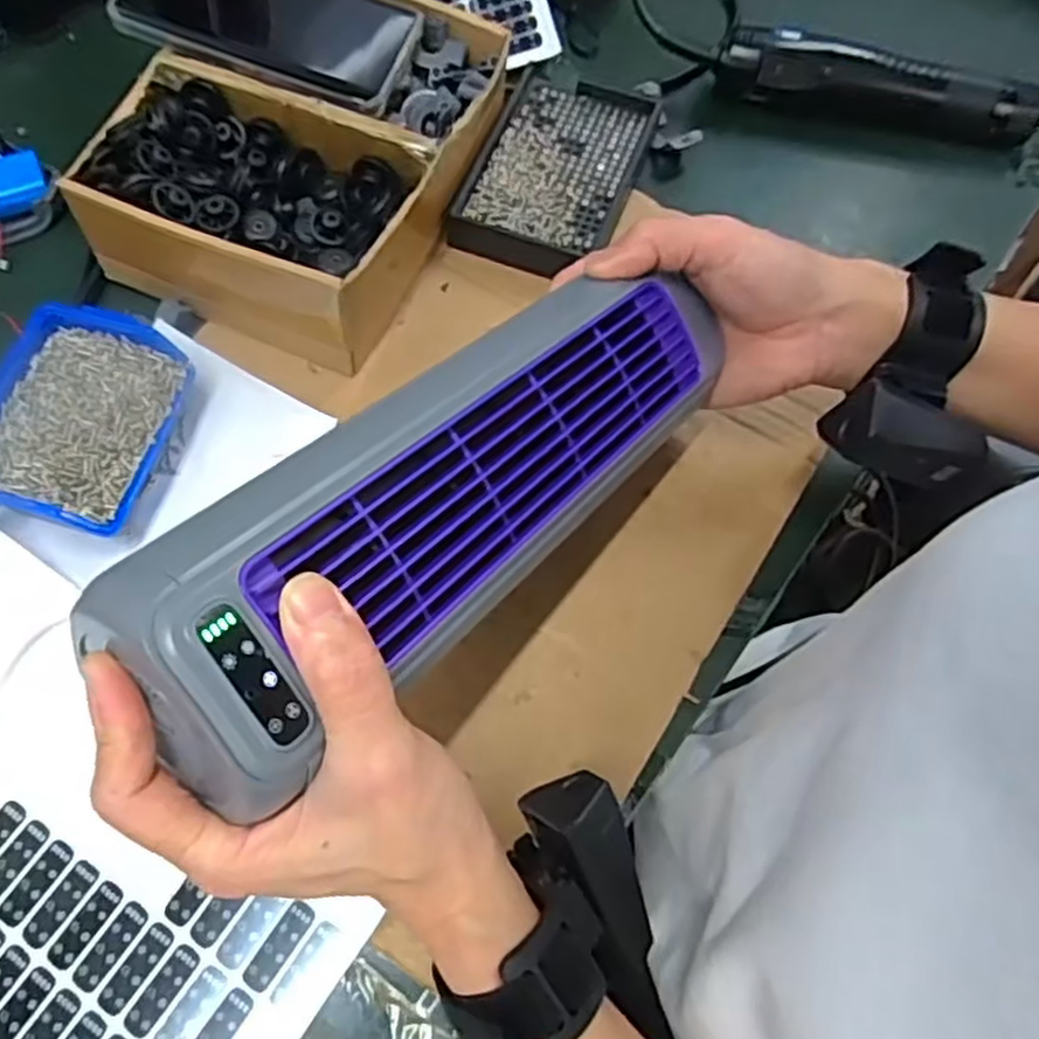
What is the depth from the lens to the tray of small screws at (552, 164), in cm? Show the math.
Edges: (584, 81), (514, 268)
Physical size across the line of sight ≈ 12.3 cm
Apparent size = √((584 − 514)² + (268 − 81)²) = 200 px
Focal length ≈ 810 px
Depth = focal length × physical size / apparent size = 810 × 12.3 / 200 = 49.8 cm
